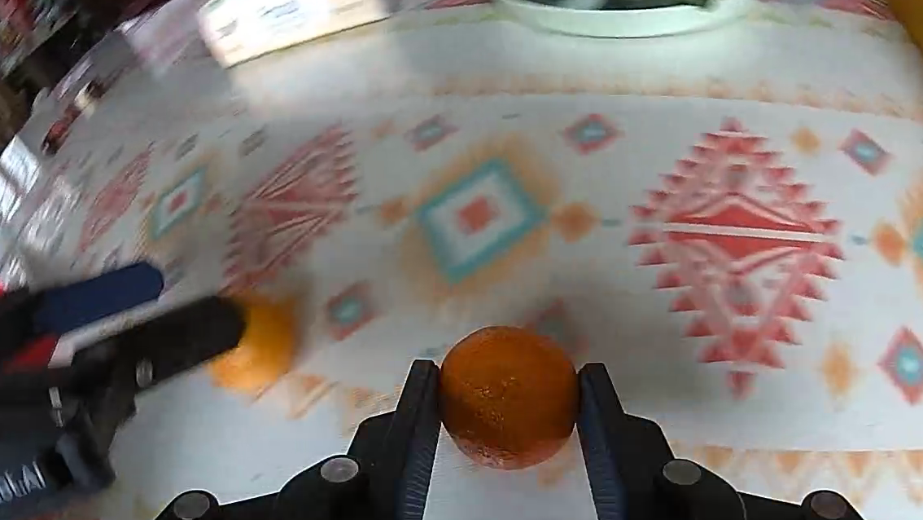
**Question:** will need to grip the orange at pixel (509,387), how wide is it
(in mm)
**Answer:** 30

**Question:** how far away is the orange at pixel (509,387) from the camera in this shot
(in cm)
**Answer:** 10.2

